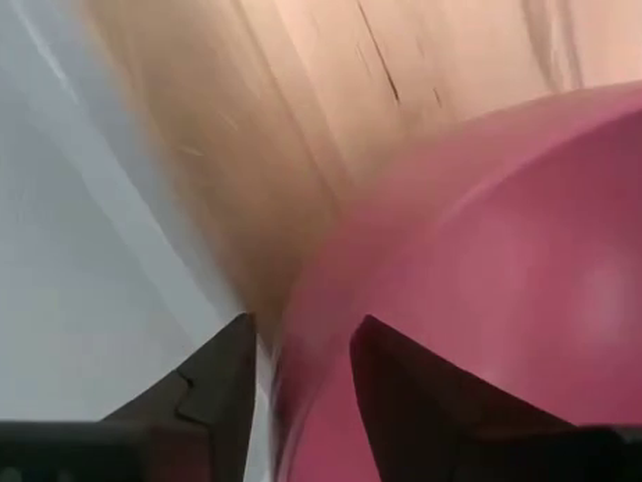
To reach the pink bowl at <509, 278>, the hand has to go right.
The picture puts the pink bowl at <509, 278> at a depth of 6 inches.
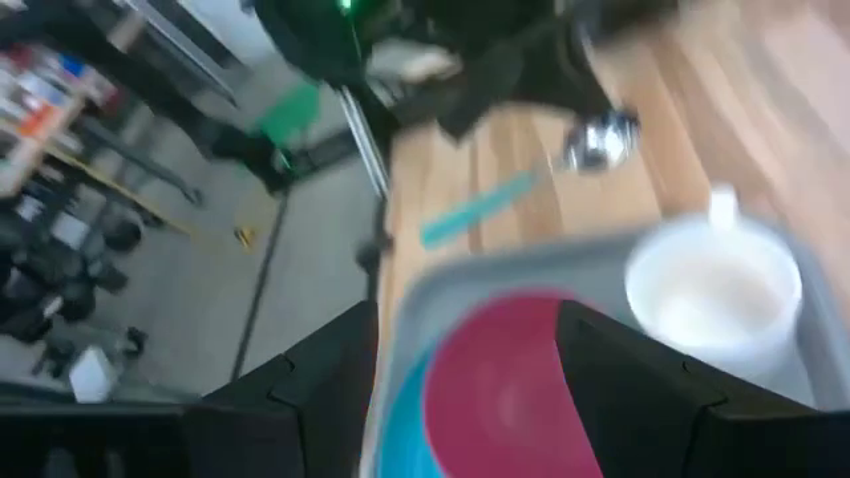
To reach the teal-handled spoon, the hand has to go right.
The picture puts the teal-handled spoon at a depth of 20 inches.
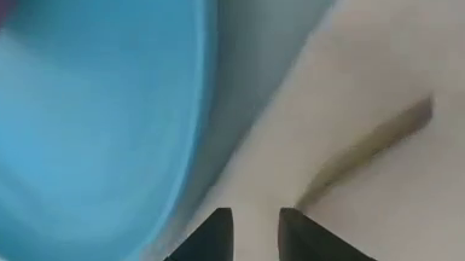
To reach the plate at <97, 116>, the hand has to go left.
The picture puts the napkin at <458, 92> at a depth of 4 inches.
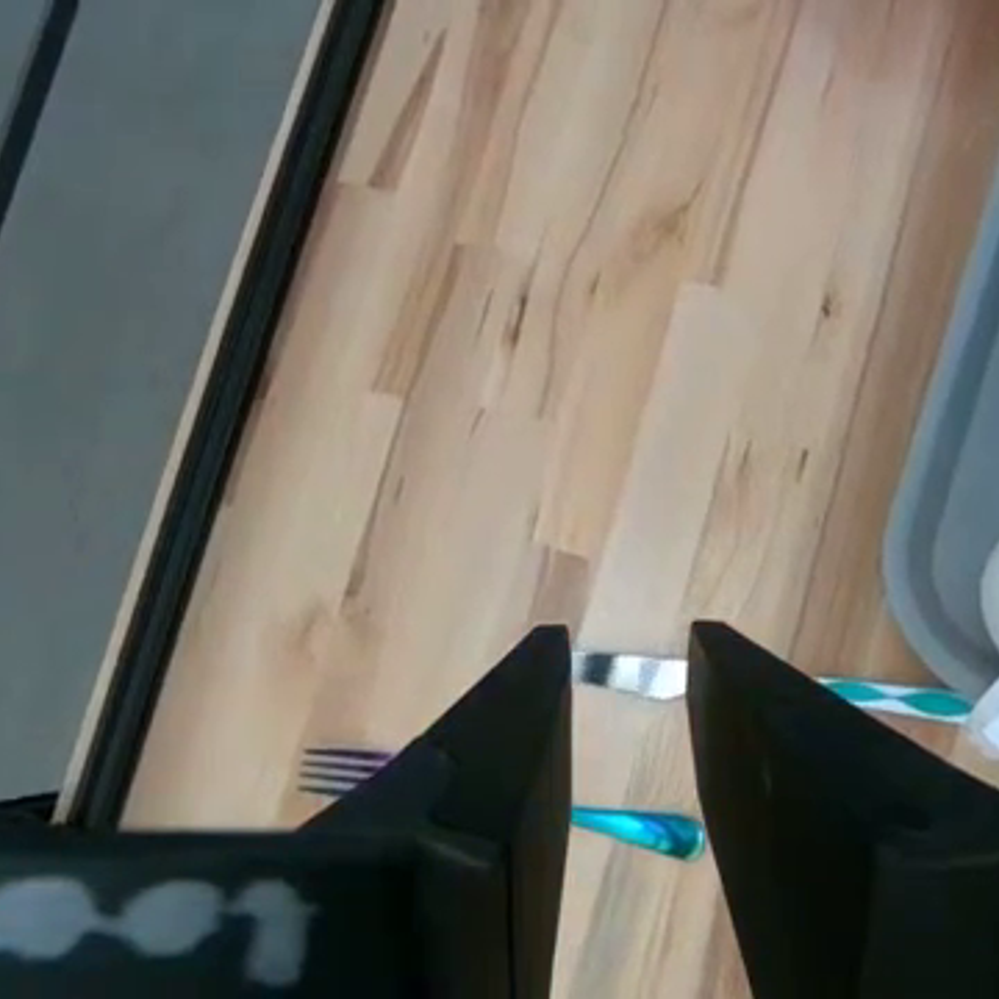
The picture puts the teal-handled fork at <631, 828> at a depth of 16 inches.
